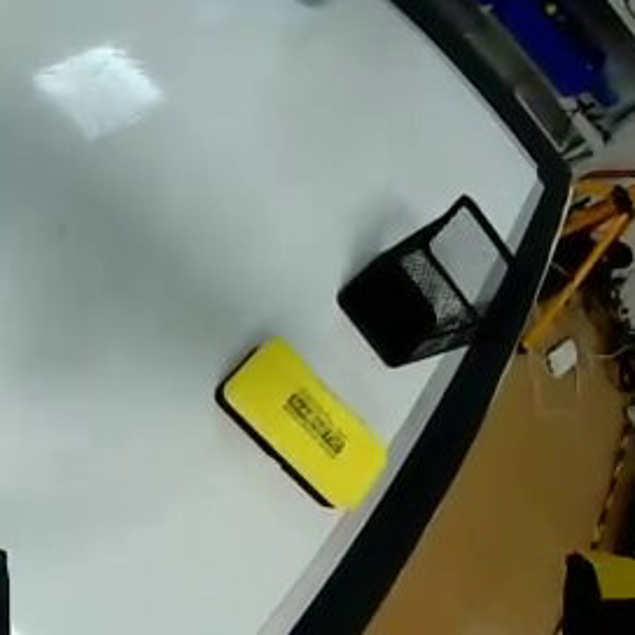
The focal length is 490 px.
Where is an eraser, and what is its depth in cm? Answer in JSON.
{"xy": [304, 421], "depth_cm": 28.8}
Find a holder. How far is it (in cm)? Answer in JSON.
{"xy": [426, 283], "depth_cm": 29.0}
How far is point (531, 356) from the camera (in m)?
1.745
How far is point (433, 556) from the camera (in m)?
1.300
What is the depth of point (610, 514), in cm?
181.3
